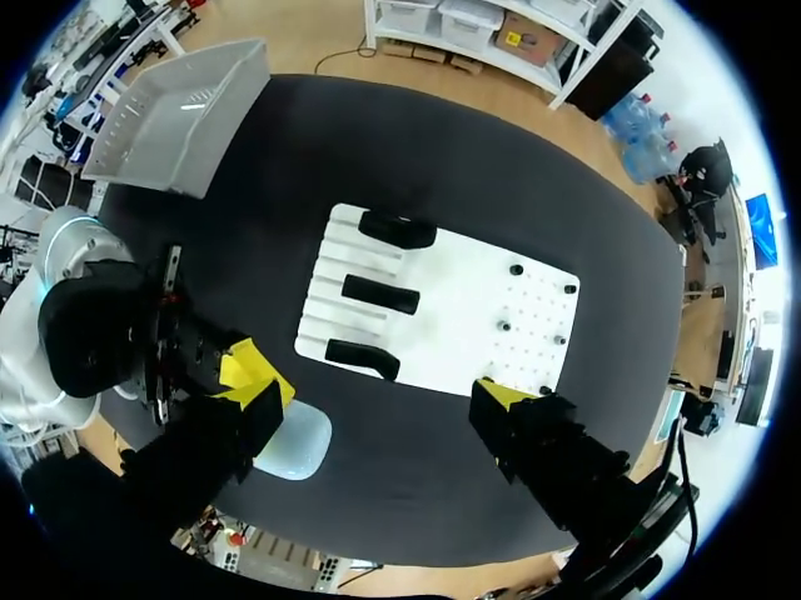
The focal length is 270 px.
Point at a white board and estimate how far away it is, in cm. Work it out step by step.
Pixel: (448, 344)
Edge pixels: (420, 386), (460, 235)
Size in the image = sqrt((460 - 420)**2 + (386 - 235)**2) = 156 px
Physical size ~ 15.7 cm
Distance from the camera = focal length * physical size / size in the image = 270 * 15.7 / 156 = 27.2 cm
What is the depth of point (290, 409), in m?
0.093
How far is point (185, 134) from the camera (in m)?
0.269
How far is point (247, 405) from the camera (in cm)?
7.3
